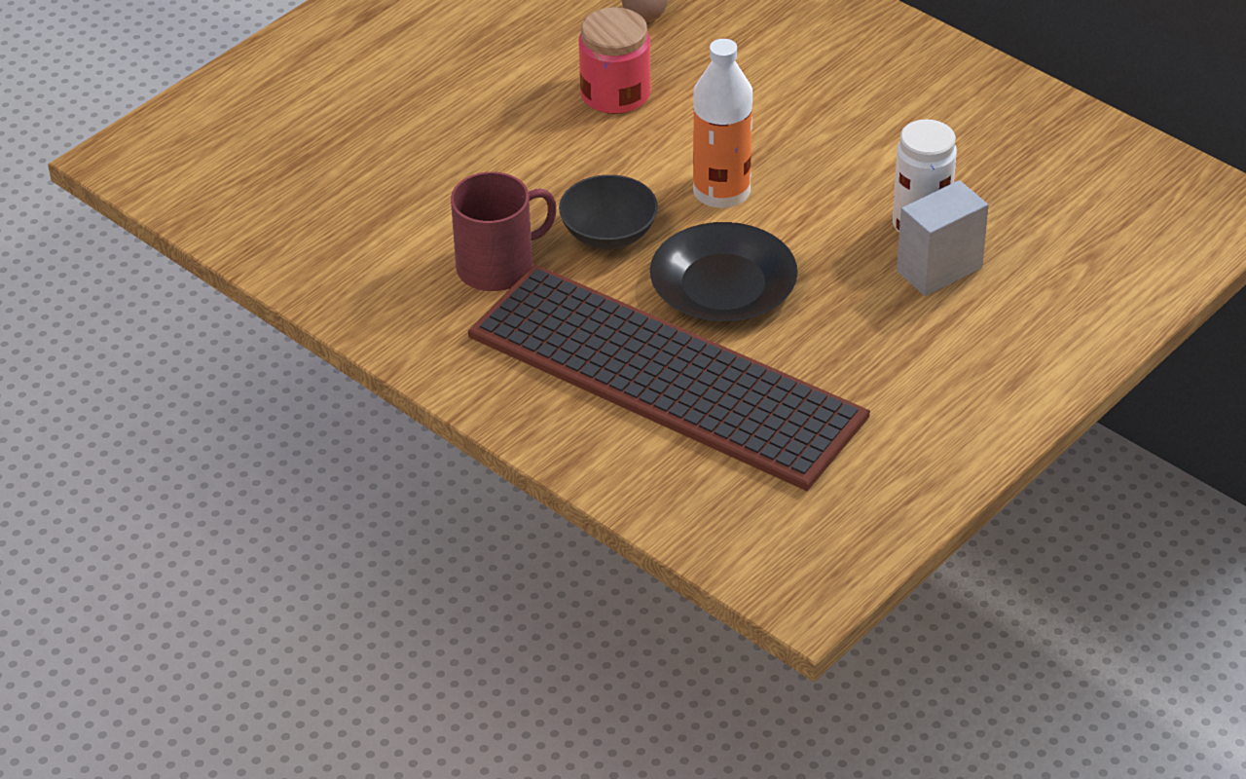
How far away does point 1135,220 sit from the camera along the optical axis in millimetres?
3267

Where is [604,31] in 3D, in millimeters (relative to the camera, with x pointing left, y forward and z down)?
(21, 3366, -422)

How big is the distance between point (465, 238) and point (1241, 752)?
120.5 cm

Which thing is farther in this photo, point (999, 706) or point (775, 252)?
point (999, 706)

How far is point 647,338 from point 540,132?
0.40 meters

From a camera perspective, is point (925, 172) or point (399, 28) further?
point (399, 28)

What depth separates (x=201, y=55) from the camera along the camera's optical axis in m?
4.60

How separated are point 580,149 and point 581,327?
32.5 cm

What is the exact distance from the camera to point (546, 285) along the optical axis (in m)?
3.18

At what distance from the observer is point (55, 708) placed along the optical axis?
3.65m

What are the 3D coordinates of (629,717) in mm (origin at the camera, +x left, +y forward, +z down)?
(-8, 3621, 416)

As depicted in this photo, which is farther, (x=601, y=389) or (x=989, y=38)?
(x=989, y=38)

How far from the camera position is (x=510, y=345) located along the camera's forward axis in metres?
3.12

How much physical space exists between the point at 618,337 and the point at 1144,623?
98.0 cm

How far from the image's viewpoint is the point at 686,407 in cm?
303.8

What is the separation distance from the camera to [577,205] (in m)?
3.27

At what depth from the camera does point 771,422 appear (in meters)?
3.02

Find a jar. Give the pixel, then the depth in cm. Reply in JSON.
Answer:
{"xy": [923, 163], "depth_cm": 316.6}

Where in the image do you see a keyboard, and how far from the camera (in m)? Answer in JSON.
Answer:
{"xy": [671, 376], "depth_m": 3.073}
